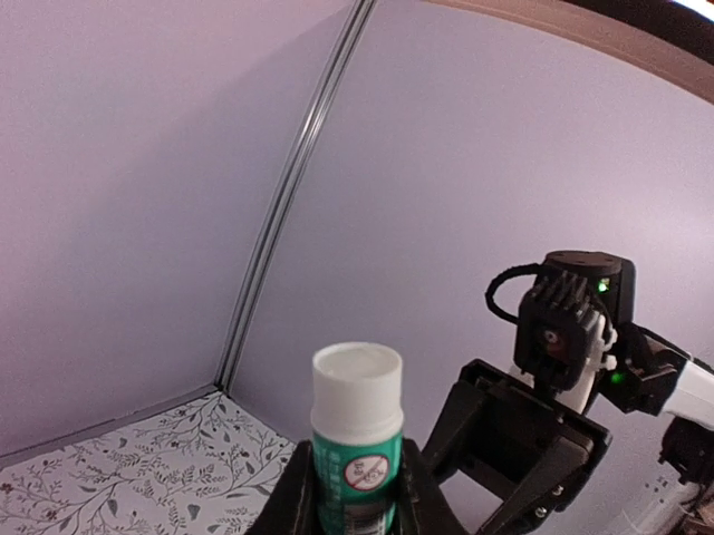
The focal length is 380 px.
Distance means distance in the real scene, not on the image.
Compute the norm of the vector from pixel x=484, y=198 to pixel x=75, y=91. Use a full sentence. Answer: Pixel x=484, y=198 and pixel x=75, y=91 are 61.8 cm apart.
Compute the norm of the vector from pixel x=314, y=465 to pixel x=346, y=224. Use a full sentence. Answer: The Euclidean distance from pixel x=314, y=465 to pixel x=346, y=224 measures 64.2 cm.
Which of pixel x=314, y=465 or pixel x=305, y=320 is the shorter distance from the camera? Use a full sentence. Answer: Of pixel x=314, y=465 and pixel x=305, y=320, the camera is closer to pixel x=314, y=465.
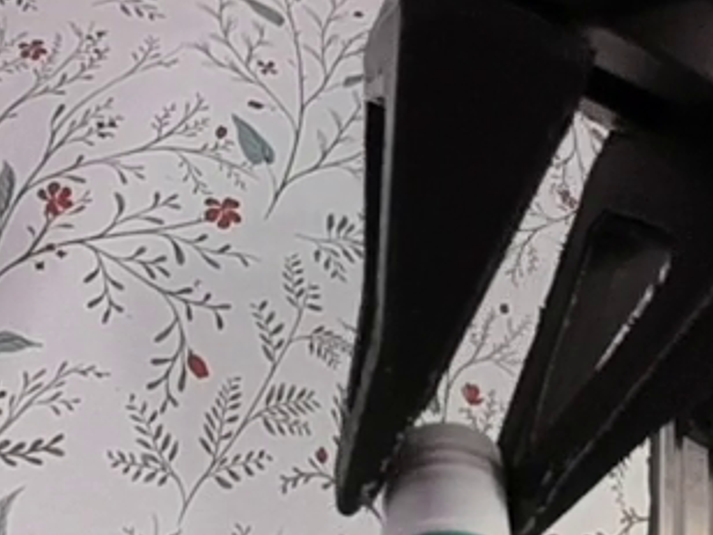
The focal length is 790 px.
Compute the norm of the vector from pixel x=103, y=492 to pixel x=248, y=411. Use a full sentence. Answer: Pixel x=103, y=492 and pixel x=248, y=411 are 6.8 cm apart.
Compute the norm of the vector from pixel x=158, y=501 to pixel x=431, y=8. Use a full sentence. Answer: The Euclidean distance from pixel x=158, y=501 to pixel x=431, y=8 measures 23.0 cm.
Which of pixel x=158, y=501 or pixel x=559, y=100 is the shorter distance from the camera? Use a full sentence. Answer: Of pixel x=158, y=501 and pixel x=559, y=100, the camera is closer to pixel x=559, y=100.
